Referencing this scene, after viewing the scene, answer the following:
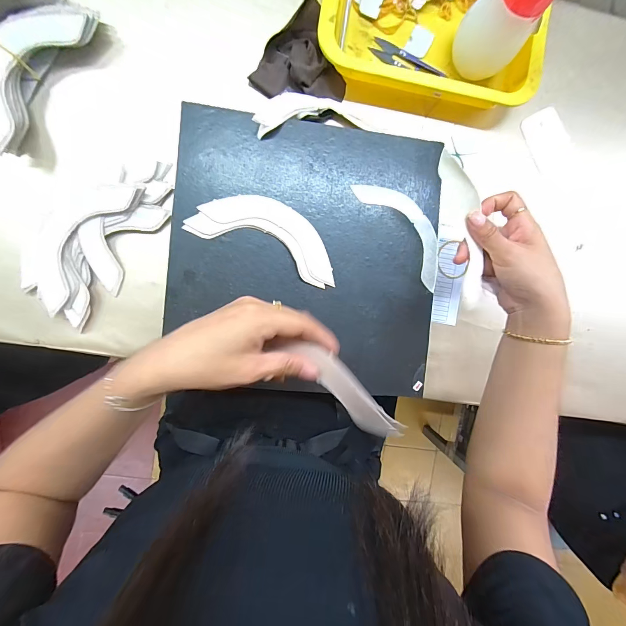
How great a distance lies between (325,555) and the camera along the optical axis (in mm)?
204

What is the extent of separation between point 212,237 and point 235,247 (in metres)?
0.027

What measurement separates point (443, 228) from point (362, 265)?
0.122 meters

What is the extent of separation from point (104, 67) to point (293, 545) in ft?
1.638

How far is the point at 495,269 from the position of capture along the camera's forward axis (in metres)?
0.316

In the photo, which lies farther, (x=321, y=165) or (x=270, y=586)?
(x=321, y=165)

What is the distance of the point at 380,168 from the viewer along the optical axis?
368mm

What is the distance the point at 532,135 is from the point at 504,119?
0.136 feet

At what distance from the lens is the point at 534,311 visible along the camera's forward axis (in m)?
0.301

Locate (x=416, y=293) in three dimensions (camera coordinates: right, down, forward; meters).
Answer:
(0.124, -0.023, 0.380)

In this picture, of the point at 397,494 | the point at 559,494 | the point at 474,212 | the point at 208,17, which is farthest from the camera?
the point at 397,494

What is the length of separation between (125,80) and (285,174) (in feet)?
0.692

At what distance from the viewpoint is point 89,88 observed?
1.161 feet

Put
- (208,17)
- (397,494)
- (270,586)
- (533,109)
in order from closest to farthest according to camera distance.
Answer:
(270,586) < (208,17) < (533,109) < (397,494)

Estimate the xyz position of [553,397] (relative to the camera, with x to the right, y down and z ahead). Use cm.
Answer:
(23.6, 8.3, 31.3)

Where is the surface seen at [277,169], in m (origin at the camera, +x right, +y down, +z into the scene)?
(-0.040, -0.161, 0.356)

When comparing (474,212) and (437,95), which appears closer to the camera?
(474,212)

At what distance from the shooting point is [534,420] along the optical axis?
31.5 centimetres

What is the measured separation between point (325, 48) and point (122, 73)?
0.229 m

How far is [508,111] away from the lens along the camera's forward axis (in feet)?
1.317

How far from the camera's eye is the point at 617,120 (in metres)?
0.420

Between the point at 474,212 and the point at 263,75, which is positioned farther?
the point at 263,75

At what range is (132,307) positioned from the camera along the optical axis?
369mm
